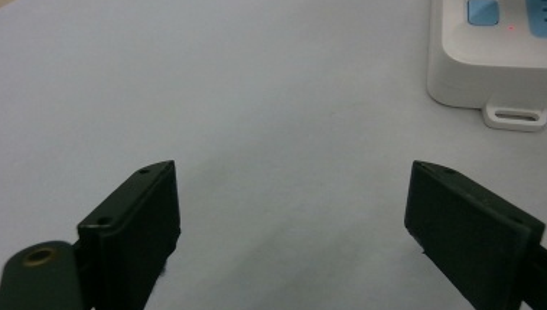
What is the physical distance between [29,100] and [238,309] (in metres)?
0.202

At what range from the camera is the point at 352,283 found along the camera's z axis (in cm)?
11.5

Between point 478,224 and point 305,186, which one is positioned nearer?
point 478,224

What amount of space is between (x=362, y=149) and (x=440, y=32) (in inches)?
2.33

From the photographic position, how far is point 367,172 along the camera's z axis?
13.7 cm

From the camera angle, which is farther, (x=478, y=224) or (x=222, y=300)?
(x=222, y=300)

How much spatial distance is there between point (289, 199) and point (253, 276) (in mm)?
35

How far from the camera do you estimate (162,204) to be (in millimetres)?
82

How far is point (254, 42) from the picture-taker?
0.197m

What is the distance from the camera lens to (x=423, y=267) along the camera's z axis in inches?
4.43

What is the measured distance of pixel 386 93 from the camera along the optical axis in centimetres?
15.8

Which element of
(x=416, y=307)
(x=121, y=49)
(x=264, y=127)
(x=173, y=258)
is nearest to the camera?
(x=416, y=307)

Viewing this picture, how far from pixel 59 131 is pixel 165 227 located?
0.483ft

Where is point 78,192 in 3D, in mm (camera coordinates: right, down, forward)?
(-101, 20, 159)

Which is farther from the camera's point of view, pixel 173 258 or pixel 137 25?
pixel 137 25

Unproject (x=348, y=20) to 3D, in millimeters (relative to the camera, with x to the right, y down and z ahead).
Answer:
(46, -82, 192)

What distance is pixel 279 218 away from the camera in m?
0.133

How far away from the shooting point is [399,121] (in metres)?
0.147

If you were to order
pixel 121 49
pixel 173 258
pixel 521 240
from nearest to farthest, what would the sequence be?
pixel 521 240 → pixel 173 258 → pixel 121 49

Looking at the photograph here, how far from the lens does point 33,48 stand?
24.3 cm

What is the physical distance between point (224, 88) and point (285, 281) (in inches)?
4.38

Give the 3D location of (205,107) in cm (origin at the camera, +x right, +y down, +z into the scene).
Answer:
(-3.8, -2.7, 17.5)

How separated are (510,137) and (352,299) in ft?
0.314
